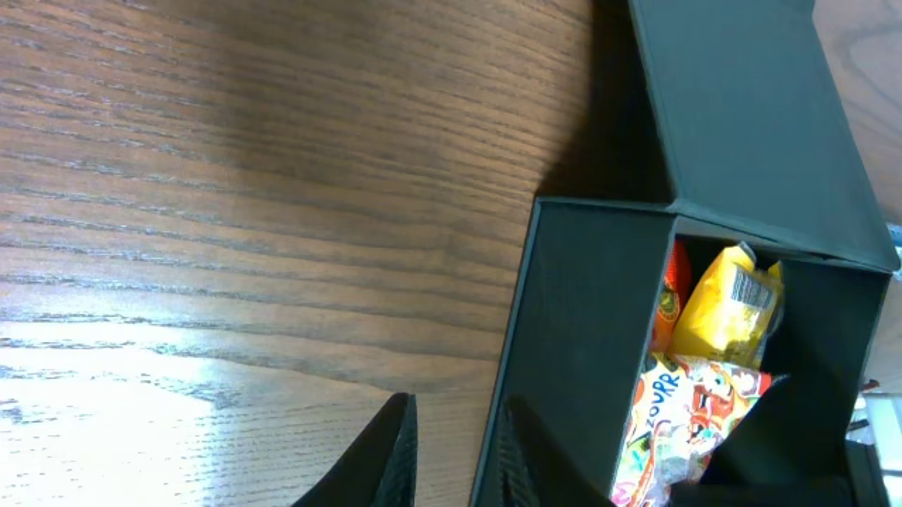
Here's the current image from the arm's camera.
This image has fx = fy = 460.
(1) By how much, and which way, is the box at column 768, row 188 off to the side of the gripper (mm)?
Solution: 142 mm to the right
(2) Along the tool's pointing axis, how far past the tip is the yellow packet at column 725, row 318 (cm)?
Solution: Approximately 13.4 cm
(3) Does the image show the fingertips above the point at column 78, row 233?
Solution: No
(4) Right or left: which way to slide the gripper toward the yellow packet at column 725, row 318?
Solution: Right
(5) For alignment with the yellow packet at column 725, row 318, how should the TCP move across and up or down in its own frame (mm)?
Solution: 146 mm to the right / 67 mm down
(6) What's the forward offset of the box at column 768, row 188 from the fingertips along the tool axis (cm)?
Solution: Approximately 12.6 cm
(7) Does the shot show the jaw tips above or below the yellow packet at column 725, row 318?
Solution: Below
